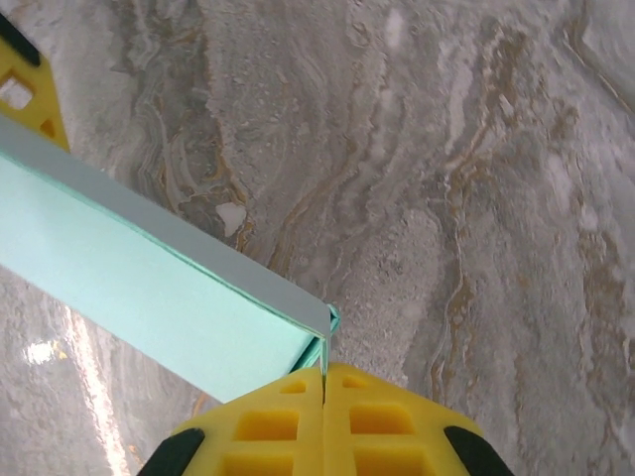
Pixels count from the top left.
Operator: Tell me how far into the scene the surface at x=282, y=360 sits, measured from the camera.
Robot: around 10.6 cm
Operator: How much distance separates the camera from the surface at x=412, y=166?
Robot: around 25.8 cm
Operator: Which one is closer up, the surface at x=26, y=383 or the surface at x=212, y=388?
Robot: the surface at x=212, y=388
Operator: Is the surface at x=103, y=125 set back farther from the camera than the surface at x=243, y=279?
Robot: yes
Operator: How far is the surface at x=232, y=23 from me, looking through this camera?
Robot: around 27.4 cm
